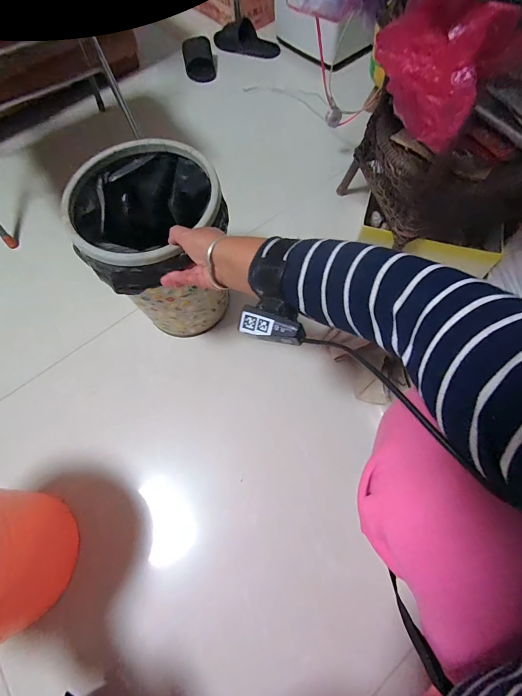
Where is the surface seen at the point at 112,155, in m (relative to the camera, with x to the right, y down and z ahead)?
(-0.233, -0.303, 0.513)

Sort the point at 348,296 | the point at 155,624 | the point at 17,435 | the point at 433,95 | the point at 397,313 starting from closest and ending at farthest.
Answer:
1. the point at 397,313
2. the point at 348,296
3. the point at 433,95
4. the point at 155,624
5. the point at 17,435

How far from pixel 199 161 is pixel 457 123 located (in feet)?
1.17

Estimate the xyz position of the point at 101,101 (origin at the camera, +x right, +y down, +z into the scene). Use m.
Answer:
(-0.531, -0.820, 1.082)

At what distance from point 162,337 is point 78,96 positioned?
35.49 inches

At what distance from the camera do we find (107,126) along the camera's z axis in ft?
3.73

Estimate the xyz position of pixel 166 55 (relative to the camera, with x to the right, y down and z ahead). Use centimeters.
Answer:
(-33.9, -104.7, 116.4)

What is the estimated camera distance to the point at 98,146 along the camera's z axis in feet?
3.82

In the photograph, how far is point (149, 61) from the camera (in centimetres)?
116.3

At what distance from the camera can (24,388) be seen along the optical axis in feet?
2.26

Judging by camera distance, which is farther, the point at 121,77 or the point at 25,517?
the point at 121,77

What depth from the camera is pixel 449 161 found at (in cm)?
56.8

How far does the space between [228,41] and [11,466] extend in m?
1.51

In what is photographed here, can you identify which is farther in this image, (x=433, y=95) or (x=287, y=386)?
(x=287, y=386)

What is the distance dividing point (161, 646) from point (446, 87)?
87.8 centimetres

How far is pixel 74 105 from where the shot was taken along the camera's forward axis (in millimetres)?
1063

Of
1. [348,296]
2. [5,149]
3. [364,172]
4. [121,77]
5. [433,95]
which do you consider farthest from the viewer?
[121,77]

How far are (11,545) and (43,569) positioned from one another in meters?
0.09

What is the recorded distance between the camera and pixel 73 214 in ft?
1.60

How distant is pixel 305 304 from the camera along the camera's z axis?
319 mm

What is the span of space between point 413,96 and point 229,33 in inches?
47.28

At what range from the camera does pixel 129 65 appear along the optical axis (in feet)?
3.75

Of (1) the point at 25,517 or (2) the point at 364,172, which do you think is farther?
(2) the point at 364,172
